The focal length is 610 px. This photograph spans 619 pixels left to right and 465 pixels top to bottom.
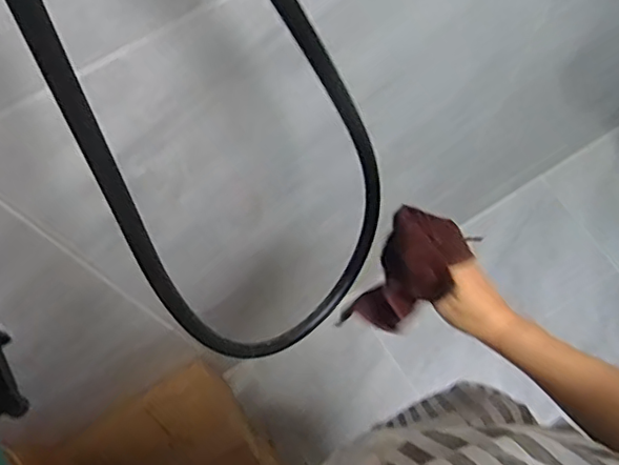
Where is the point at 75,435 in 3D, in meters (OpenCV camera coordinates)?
(-0.422, 0.364, 1.107)

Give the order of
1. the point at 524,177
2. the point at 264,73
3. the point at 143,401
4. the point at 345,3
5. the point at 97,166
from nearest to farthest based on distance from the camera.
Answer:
the point at 97,166 → the point at 264,73 → the point at 345,3 → the point at 143,401 → the point at 524,177

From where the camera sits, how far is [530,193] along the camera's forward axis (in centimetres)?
158.7

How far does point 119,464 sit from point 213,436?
0.179m

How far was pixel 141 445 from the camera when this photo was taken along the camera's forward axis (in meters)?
1.155

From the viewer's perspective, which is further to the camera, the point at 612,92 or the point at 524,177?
the point at 524,177

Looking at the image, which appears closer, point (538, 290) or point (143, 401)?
point (143, 401)

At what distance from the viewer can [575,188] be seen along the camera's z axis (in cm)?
161.8

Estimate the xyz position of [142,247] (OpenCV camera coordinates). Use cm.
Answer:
(-11.1, 1.0, 40.9)

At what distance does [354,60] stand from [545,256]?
34.61 inches

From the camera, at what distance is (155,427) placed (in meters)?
1.164

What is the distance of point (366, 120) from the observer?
3.197 feet

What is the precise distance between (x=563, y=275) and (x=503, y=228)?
184 millimetres

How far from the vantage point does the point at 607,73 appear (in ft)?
4.719

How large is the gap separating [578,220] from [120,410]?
1.189 meters

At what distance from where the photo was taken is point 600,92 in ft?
4.883

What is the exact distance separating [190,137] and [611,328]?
129.3 centimetres

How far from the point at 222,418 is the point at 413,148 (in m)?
0.625

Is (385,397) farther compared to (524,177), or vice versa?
(524,177)

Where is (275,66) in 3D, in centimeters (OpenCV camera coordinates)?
(-2.9, -14.0, 52.2)

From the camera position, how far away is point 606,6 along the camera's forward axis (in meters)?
1.316

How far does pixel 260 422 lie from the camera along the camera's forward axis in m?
1.363

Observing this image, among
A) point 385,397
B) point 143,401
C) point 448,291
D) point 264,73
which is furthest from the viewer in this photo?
point 385,397
